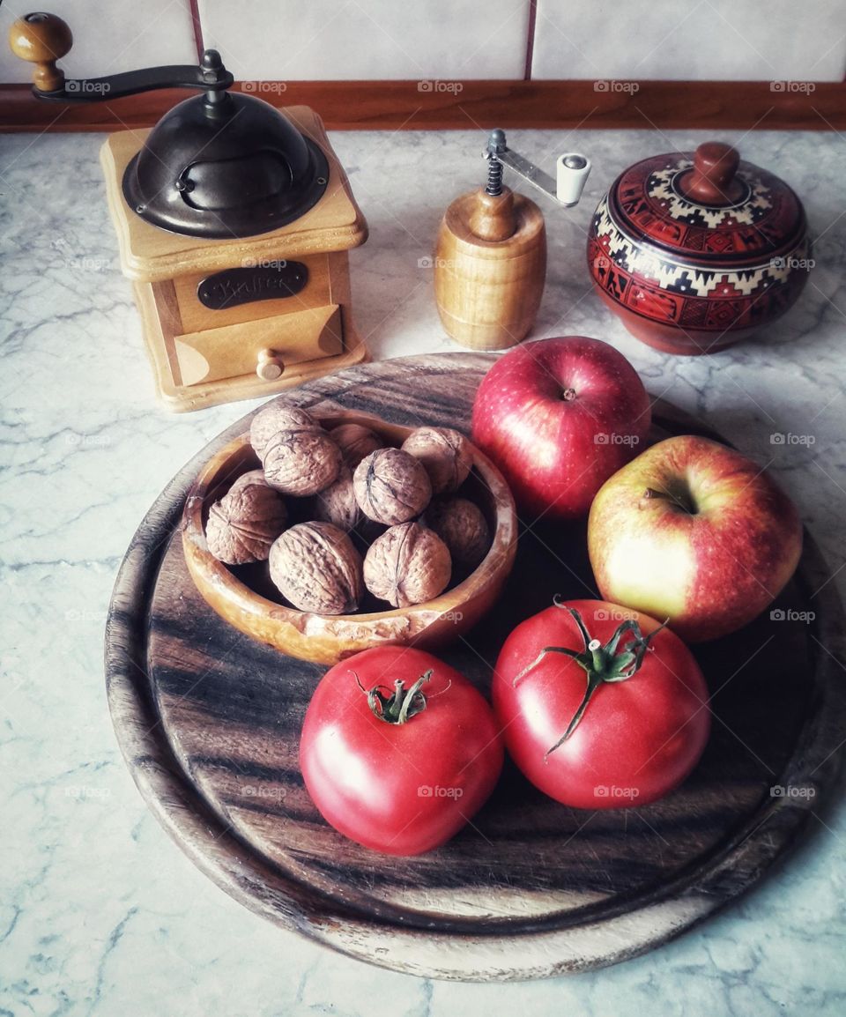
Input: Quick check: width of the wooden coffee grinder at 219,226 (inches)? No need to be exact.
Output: Looks like 4 inches.
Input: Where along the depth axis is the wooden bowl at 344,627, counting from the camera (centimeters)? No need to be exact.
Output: That's 57 centimeters.
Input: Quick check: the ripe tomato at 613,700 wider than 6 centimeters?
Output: Yes.
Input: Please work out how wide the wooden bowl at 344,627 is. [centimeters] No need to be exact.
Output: Probably around 13 centimeters.
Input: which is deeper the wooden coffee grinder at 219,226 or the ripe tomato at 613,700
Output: the wooden coffee grinder
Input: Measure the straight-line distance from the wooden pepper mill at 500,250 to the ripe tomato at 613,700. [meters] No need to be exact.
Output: That's roughly 0.27 meters.
